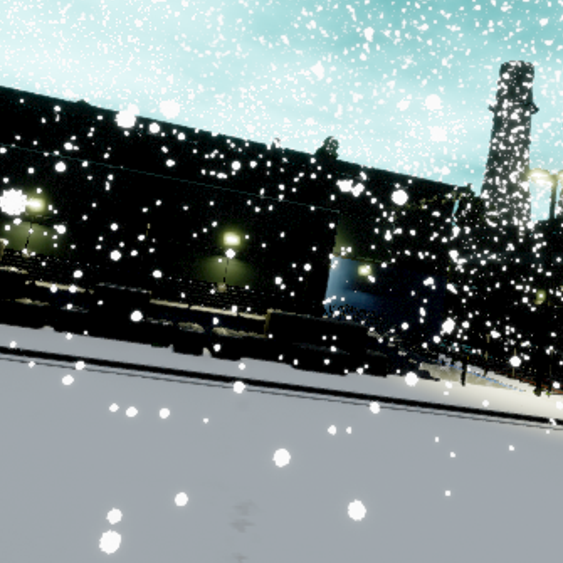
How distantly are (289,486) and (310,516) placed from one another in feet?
3.58

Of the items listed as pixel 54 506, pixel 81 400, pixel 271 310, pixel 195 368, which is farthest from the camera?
pixel 271 310

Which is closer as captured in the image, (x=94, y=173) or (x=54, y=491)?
(x=54, y=491)

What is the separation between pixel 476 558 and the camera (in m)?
8.30

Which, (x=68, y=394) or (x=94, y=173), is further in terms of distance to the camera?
(x=94, y=173)

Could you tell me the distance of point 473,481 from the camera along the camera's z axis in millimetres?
11763

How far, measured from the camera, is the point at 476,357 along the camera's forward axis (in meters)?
37.4

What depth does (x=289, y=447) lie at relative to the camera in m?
11.9

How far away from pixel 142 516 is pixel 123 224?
16.2m

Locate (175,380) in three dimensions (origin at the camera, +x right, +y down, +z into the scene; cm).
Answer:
(-300, 265, 1623)

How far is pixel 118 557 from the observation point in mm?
6779

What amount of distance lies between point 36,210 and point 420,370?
56.0 feet

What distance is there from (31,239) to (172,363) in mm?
9042

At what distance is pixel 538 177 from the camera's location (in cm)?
2446

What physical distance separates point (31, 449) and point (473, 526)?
7.19 meters

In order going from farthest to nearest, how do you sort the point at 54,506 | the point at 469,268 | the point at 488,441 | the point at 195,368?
the point at 469,268 > the point at 195,368 > the point at 488,441 > the point at 54,506

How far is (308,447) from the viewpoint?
12.1 meters

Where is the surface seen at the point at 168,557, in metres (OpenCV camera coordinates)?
(-1.29, 3.07, 6.96)

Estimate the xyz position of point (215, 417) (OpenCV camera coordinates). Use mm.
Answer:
(-1488, 2964, 13191)

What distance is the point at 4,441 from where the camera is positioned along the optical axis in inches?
377

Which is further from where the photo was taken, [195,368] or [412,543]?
[195,368]

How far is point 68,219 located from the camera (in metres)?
21.9

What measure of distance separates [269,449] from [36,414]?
15.1 feet
